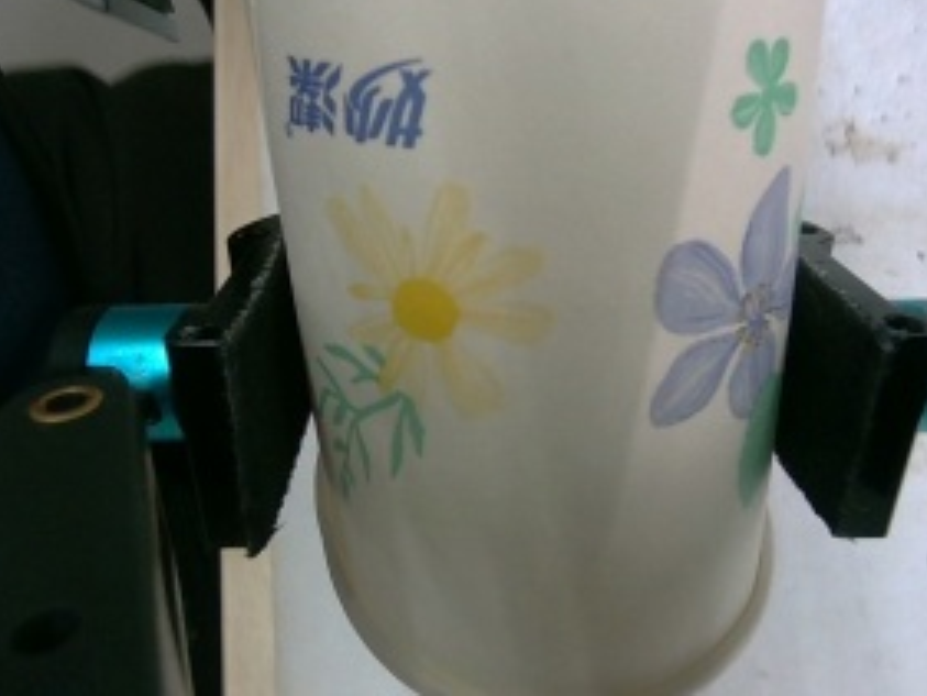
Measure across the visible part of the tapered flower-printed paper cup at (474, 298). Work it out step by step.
Actual size ≈ 5.5 cm
Opposite edges: (298, 298), (790, 298)
Apparent size = 790 - 298 = 492 px
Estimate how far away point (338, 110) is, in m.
0.07
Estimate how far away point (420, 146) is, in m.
0.07
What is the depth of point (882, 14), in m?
0.23
